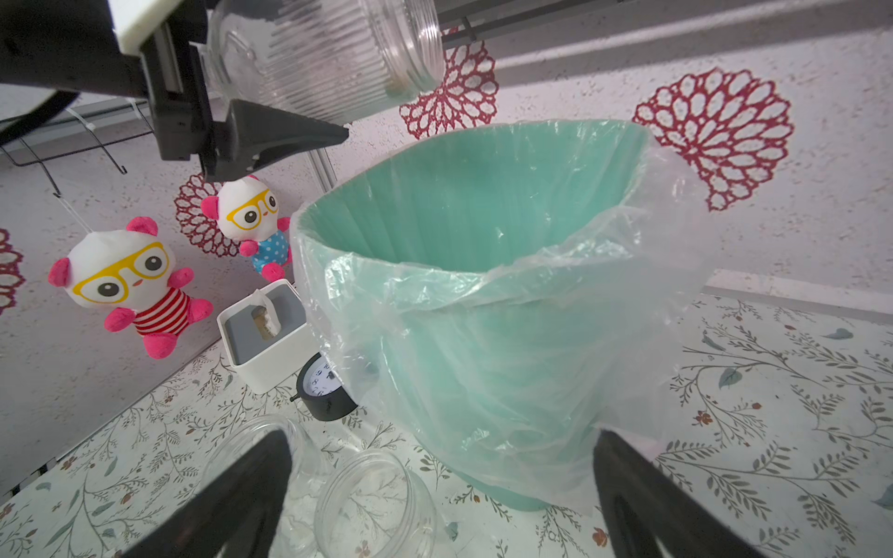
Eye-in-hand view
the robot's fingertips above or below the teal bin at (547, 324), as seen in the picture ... below
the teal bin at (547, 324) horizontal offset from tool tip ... right: 4.1 cm
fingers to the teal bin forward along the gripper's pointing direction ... 4.2 cm
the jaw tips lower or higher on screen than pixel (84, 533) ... higher
